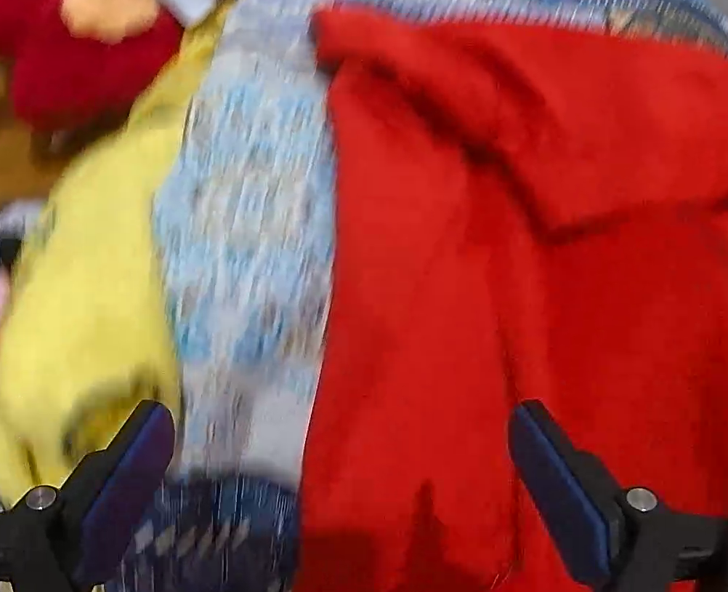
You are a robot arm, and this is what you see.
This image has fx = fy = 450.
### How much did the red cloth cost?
can't tell from the photo

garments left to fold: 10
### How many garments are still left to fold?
10 garments

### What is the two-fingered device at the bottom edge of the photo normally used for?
gripping and picking up objects

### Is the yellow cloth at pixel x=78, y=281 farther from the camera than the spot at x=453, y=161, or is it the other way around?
The spot at x=453, y=161.

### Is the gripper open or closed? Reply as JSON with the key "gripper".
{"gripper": "open"}

